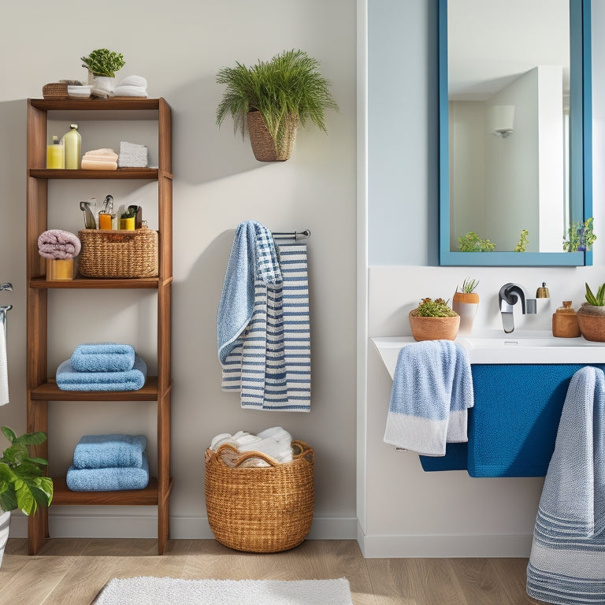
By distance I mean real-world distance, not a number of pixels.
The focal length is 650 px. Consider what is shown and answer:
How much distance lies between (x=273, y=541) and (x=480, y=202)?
1572 mm

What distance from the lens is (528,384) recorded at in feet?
6.99

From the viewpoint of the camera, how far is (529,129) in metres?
2.63

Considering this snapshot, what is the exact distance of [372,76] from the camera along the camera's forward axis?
8.43ft

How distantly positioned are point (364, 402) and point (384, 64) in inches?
53.0

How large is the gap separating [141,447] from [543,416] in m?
1.55

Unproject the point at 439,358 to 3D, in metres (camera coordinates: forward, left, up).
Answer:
(2.14, -0.45, -0.18)

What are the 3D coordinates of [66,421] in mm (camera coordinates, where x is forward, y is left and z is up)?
(2762, 1002, -504)

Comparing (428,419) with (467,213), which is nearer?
(428,419)

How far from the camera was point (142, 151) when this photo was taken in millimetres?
2594

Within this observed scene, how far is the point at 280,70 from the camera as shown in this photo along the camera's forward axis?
8.23 ft

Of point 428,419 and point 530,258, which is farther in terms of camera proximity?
point 530,258

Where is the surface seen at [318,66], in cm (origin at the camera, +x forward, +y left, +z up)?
(272, -7, 99)

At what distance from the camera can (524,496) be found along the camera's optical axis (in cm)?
260

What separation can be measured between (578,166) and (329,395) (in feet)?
4.52

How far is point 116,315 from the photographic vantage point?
2.76 meters

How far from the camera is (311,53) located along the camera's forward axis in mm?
2725

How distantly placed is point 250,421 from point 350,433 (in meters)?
0.43

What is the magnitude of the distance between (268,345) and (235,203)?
61cm

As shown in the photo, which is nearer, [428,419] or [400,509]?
[428,419]

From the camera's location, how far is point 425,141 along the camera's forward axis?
258cm
